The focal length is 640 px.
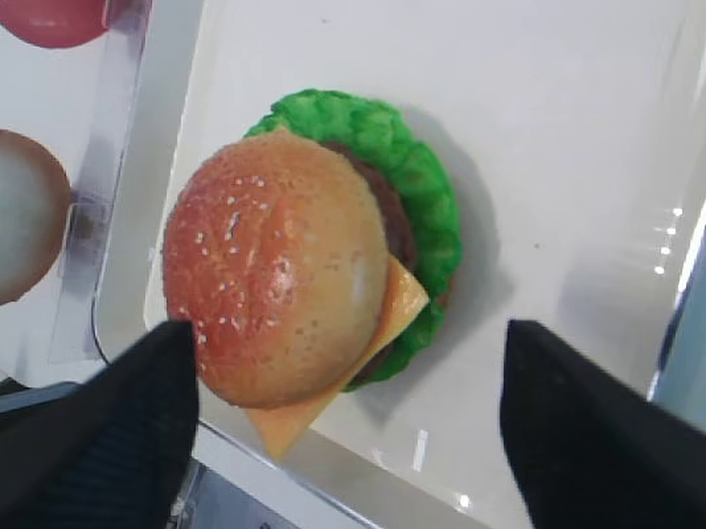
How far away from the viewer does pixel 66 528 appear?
0.233 feet

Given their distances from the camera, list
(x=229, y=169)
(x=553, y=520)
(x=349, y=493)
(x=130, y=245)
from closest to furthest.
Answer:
(x=553, y=520)
(x=229, y=169)
(x=349, y=493)
(x=130, y=245)

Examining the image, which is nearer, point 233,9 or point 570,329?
point 570,329

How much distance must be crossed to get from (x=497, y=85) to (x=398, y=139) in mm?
43

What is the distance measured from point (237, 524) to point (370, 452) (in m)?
0.101

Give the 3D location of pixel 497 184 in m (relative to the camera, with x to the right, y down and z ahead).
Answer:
(0.054, -0.030, 0.241)

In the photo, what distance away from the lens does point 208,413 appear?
0.977 feet

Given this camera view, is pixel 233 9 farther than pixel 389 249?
Yes

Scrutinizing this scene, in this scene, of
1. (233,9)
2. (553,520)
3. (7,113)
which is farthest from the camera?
(7,113)

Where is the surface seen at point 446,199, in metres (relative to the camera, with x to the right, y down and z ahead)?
(0.033, -0.023, 0.228)

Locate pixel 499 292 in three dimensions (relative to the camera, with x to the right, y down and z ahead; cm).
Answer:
(5.5, 1.1, 24.4)

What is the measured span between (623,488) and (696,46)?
0.176 meters

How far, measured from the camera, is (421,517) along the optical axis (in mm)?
255

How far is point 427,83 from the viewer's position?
0.253m

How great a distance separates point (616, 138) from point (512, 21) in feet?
0.190

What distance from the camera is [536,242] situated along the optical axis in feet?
0.771

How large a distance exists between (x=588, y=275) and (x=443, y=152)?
0.234 ft

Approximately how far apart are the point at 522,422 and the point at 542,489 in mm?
11

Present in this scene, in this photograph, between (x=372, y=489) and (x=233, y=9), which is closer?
(x=372, y=489)

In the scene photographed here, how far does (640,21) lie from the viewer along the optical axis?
0.692 ft

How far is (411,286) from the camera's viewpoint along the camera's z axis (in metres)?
0.205

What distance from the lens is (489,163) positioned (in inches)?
9.53

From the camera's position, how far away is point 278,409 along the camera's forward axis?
0.229 metres
